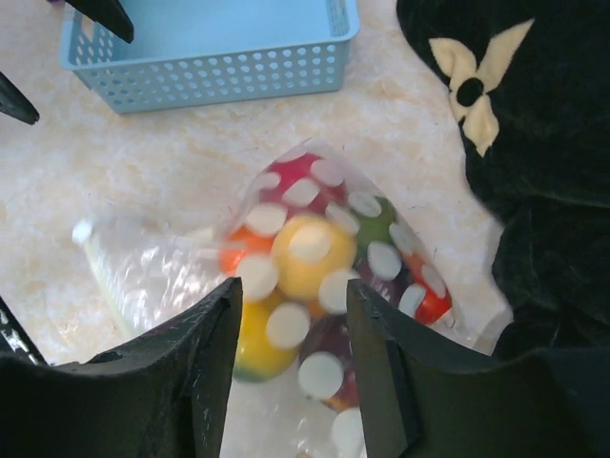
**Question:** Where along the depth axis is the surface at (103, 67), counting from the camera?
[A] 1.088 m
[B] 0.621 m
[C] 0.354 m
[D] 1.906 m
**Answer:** [C]

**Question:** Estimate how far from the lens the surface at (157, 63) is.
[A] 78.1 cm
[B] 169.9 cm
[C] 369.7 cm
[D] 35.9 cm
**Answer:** [D]

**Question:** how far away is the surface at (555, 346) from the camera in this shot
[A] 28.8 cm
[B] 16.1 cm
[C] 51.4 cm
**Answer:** [A]

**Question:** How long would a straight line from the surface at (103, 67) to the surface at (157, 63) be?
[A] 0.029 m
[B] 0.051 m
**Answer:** [B]

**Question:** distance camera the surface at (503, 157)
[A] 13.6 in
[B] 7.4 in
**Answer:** [A]

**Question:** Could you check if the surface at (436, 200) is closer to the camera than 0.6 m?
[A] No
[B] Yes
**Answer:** [B]

